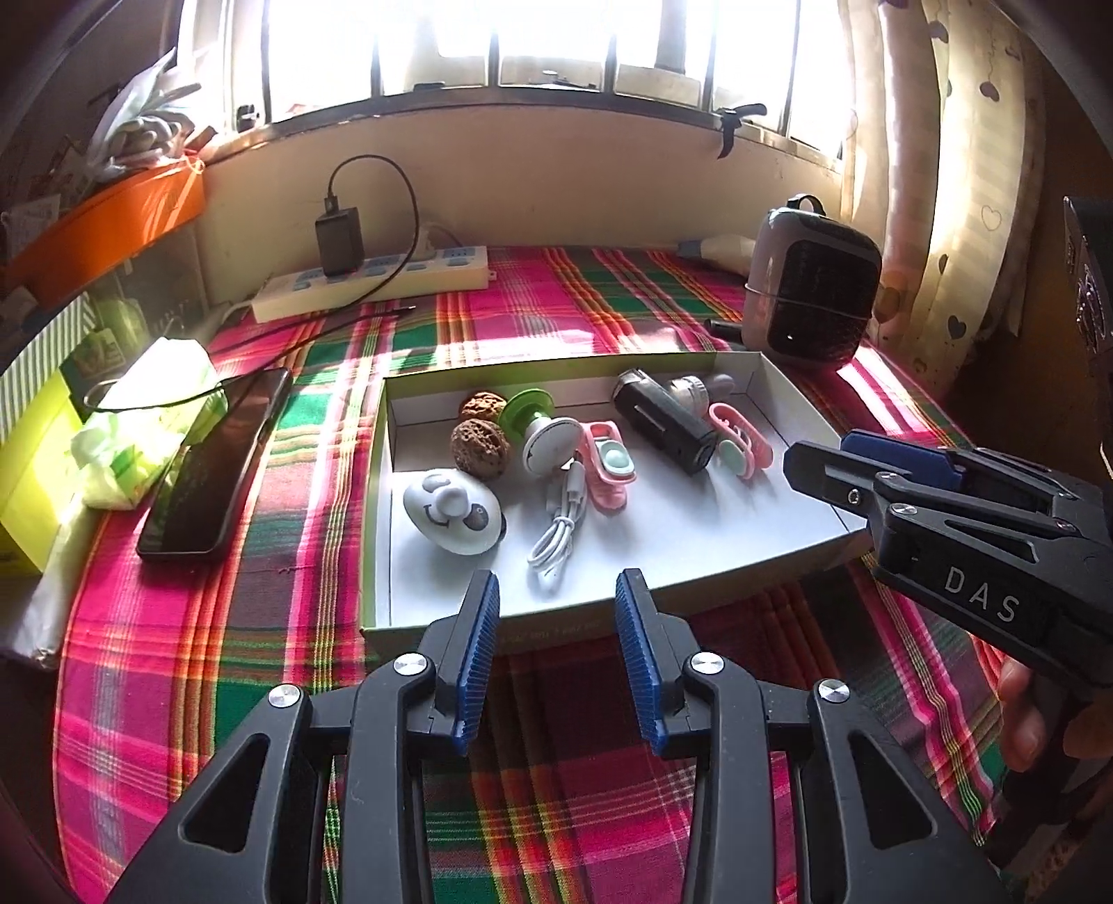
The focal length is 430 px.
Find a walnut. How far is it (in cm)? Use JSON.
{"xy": [481, 447], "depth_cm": 19.4}
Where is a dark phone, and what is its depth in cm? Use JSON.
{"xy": [202, 491], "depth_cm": 19.1}
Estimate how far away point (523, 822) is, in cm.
11.0
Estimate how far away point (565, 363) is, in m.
0.236
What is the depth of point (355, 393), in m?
0.263
